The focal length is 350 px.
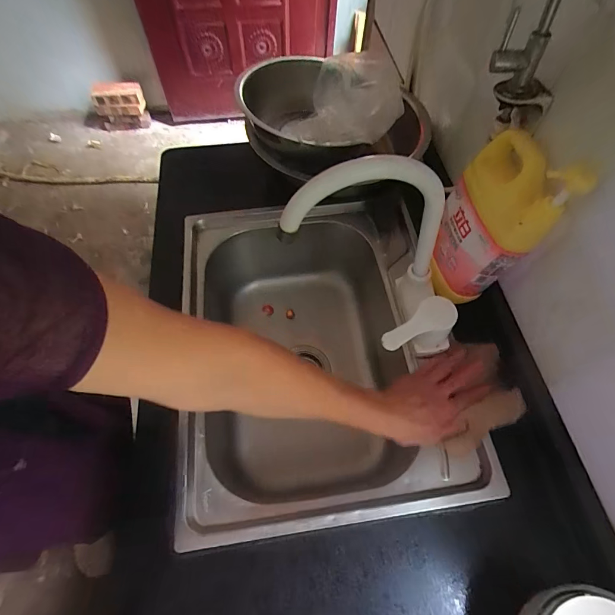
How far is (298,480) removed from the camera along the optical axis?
1.986 feet

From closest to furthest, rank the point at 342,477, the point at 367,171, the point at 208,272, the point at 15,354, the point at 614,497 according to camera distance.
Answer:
the point at 15,354 → the point at 367,171 → the point at 614,497 → the point at 342,477 → the point at 208,272

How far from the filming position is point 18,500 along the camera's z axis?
0.512 meters

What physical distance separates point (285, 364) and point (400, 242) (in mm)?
381

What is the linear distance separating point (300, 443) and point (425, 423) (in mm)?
266

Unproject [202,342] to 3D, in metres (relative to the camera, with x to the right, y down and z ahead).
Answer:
(-0.087, 0.029, 0.292)

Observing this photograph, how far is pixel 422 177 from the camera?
0.339 metres

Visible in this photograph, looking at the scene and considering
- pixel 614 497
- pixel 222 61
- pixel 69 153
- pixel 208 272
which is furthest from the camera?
pixel 69 153

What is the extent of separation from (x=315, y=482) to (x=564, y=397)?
0.396 meters

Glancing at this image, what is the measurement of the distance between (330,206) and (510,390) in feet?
1.383

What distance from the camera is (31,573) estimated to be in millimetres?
995

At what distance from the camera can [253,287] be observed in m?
0.763

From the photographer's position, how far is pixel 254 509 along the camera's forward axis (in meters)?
0.443

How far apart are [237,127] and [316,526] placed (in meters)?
1.914

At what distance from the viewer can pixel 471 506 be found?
0.434 m

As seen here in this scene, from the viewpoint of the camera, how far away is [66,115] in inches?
64.94

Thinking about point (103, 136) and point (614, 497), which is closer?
point (614, 497)

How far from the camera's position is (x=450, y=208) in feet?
1.649

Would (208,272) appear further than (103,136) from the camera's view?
No

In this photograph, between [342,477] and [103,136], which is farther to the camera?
[103,136]

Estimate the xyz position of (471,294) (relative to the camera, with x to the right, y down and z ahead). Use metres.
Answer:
(0.240, -0.019, 0.516)

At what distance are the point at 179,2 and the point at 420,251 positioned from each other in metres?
1.305

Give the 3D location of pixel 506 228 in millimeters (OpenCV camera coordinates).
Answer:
(244, -97, 430)
